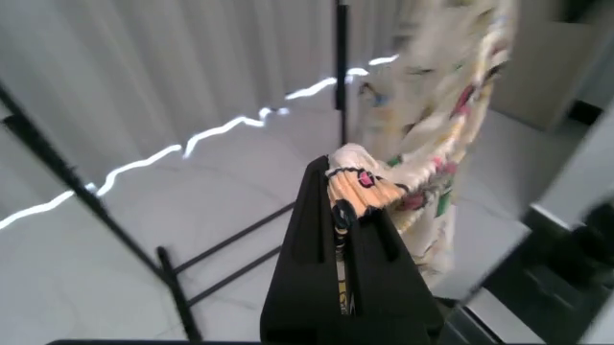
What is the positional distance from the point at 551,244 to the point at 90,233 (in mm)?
1498

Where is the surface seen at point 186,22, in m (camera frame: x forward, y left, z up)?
(1.282, 0.488, 0.625)

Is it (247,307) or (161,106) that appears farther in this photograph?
(161,106)

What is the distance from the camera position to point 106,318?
3.356ft

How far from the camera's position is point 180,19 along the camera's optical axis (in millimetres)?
1266

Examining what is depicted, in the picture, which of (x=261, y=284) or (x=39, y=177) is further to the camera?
(x=39, y=177)

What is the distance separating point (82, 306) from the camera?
1055mm

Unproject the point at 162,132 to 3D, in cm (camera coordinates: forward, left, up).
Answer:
(151.7, 69.2, 20.0)

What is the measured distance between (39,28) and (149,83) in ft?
1.255

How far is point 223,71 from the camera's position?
4.960 ft

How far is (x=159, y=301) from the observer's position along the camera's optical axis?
1053 mm

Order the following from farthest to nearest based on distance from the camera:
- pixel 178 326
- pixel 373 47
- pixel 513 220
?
1. pixel 373 47
2. pixel 513 220
3. pixel 178 326

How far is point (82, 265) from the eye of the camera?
1.163 m

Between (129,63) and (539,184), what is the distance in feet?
5.736

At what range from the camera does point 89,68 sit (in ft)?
3.908

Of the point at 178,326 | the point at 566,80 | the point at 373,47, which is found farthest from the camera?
the point at 373,47

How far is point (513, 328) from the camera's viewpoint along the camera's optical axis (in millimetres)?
497

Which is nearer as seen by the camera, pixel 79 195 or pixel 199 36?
pixel 79 195

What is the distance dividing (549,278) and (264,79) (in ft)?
4.696

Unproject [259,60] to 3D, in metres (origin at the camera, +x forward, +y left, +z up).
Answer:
(1.549, 0.225, 0.561)

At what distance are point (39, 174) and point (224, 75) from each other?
0.903 metres

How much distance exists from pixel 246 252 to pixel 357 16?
55.13 inches

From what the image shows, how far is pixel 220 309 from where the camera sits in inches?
40.21
